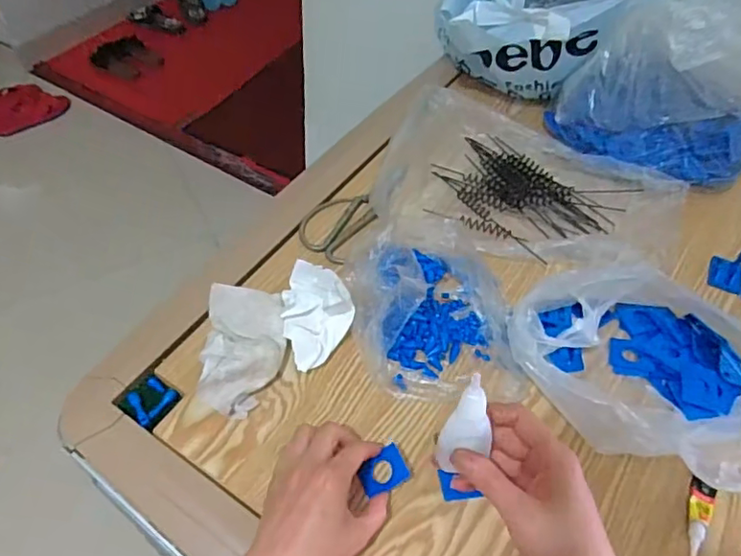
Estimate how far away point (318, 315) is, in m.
0.494
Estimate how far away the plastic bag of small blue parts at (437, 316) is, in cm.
54.1
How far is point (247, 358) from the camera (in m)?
0.494
